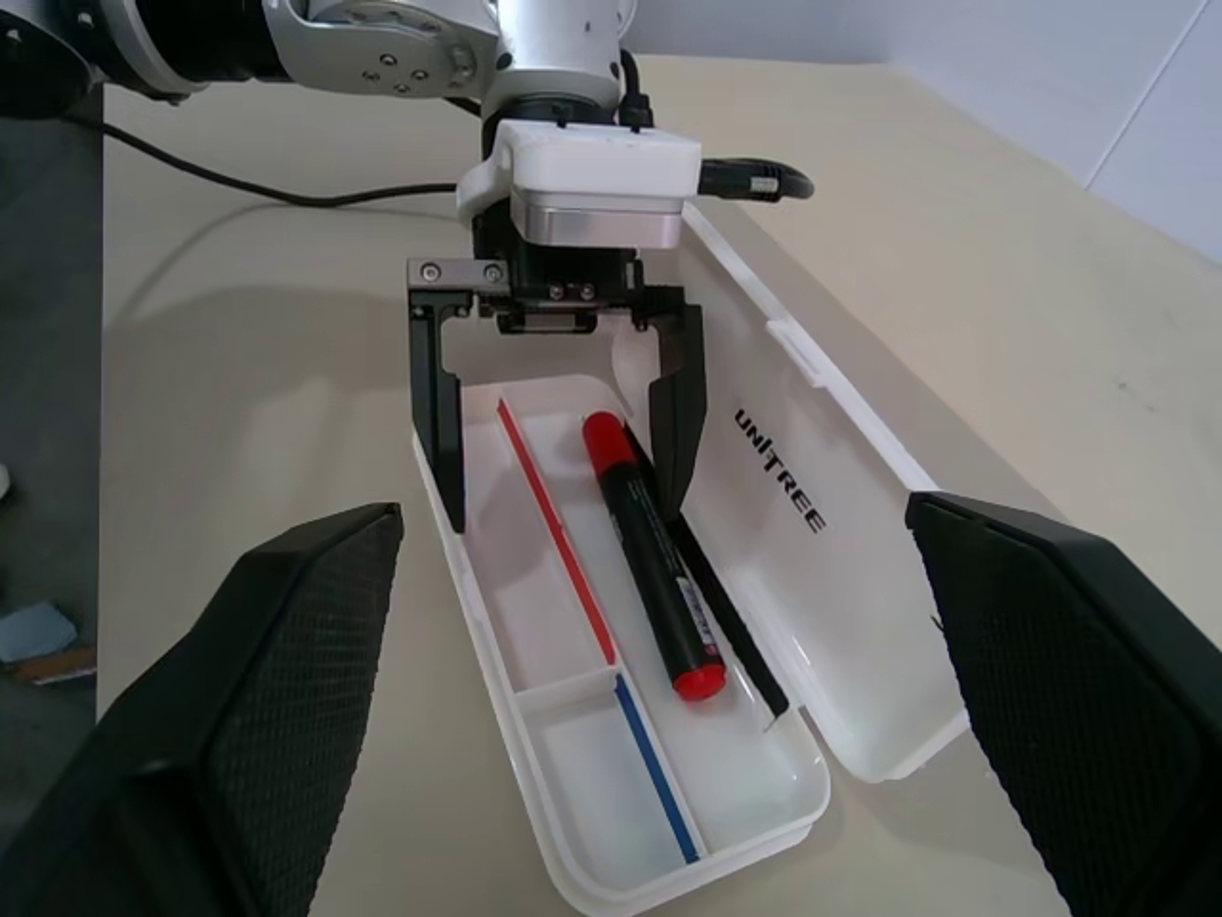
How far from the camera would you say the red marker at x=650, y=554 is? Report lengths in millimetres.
approx. 268 mm
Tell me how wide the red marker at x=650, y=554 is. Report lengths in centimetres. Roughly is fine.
approx. 2 cm
